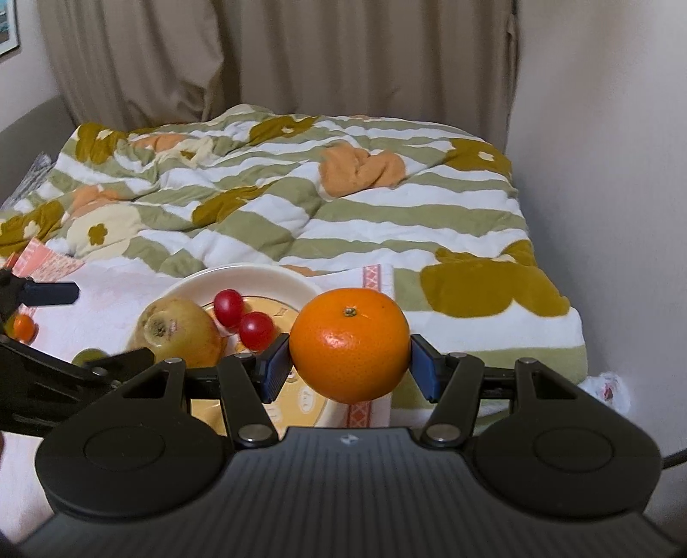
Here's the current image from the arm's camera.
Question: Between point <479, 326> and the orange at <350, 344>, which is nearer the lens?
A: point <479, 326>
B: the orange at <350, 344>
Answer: B: the orange at <350, 344>

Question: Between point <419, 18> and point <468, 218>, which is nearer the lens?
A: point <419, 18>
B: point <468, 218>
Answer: B: point <468, 218>

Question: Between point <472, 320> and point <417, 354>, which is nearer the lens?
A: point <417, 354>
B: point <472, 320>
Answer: A: point <417, 354>

